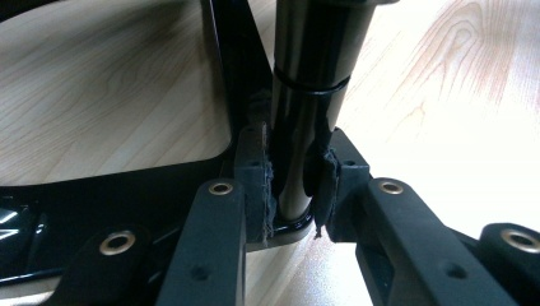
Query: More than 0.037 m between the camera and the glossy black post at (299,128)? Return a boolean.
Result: True
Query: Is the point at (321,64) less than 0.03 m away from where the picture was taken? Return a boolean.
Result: False
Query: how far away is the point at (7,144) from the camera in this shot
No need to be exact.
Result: Approx. 0.14 m.
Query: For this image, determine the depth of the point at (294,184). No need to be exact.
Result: Approx. 0.09 m.
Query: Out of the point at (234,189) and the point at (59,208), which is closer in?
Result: The point at (234,189).
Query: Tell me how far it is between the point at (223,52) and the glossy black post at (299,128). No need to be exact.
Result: Approx. 0.11 m.
